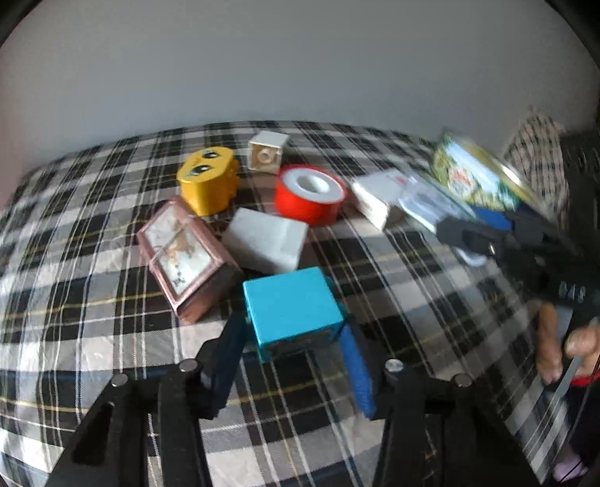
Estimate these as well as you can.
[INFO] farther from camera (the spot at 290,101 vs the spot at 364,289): the spot at 290,101
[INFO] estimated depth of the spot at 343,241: 7.1 inches
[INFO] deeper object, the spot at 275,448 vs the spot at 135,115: the spot at 135,115
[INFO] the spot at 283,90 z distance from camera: 12.6 inches
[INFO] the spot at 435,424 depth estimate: 3.7 inches
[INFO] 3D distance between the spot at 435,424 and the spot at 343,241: 5.7 inches
